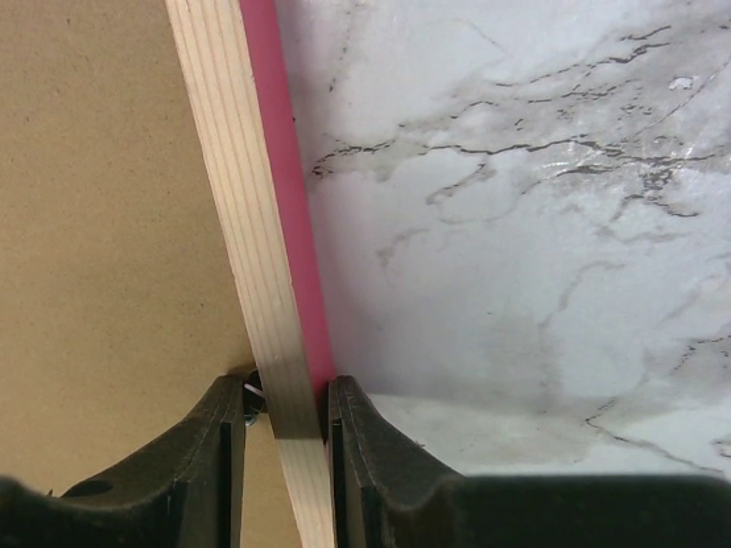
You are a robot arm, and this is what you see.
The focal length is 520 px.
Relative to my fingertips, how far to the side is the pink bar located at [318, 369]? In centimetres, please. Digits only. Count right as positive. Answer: 0.8
